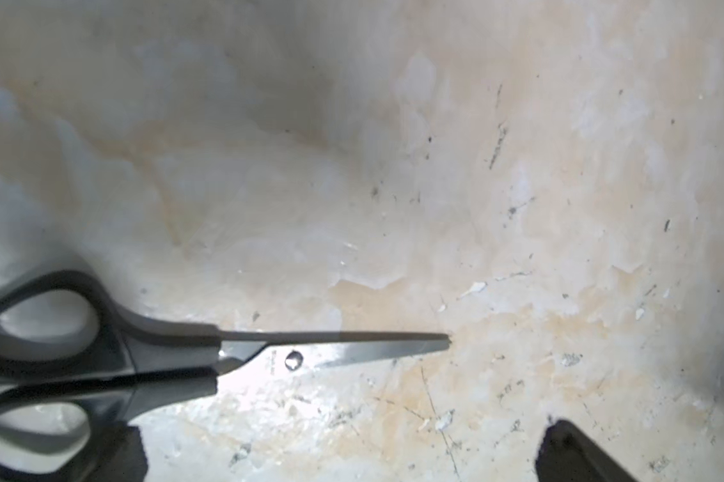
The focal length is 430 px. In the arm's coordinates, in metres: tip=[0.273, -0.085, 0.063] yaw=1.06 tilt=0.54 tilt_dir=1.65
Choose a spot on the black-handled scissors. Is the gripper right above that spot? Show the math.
Black-handled scissors: pixel (148, 365)
Where the gripper would land: (284, 333)
Gap right in the picture ≈ -0.040 m
Gap up in the picture ≈ 0.002 m
Picture right, in the arm's axes = (cos(yaw), sin(yaw)) = (cos(1.06), sin(1.06)) = (0.489, 0.872)
Picture up, in the arm's axes = (-sin(yaw), cos(yaw)) = (-0.872, 0.489)
Move = gap right * picture right + gap up * picture up = -0.040 * (0.489, 0.872) + 0.002 * (-0.872, 0.489) = (-0.021, -0.034) m
Target = tip + move = (0.273, -0.085) + (-0.021, -0.034) = (0.252, -0.119) m
Distance to move = sqrt((-0.021)^2 + (-0.034)^2) = 0.040 m
Lined up (within 0.02 m)? 0.040 >= 0.02, so no
